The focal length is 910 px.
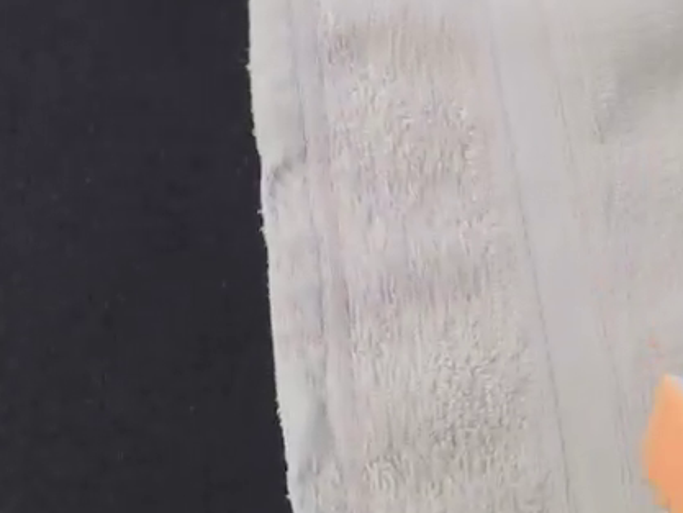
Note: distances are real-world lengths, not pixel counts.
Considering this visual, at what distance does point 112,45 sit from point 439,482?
15.2 cm

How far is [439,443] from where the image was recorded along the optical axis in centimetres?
21.8

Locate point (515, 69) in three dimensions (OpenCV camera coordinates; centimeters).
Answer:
(5.0, -5.3, 25.2)

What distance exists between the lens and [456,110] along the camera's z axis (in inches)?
9.70

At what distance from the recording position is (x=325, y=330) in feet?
0.74

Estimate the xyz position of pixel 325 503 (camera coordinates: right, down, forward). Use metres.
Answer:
(-0.004, 0.060, 0.213)

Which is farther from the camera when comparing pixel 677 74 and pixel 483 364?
pixel 677 74

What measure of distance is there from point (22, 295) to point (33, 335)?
0.01 m

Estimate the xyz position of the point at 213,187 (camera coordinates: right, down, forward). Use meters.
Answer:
(-0.034, -0.018, 0.237)

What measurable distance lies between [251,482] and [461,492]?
51mm

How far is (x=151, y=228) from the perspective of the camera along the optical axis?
0.23 metres

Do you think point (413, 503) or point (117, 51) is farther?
point (117, 51)

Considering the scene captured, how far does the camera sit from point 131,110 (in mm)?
244

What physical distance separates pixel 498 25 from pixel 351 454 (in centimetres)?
13.0

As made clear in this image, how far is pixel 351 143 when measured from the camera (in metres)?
0.24

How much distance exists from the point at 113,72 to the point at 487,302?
122 millimetres

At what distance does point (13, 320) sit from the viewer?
0.733 feet

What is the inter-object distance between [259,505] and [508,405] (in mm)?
66

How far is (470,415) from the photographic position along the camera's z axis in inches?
8.66

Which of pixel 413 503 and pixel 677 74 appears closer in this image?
pixel 413 503

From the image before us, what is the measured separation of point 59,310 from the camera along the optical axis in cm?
22.5
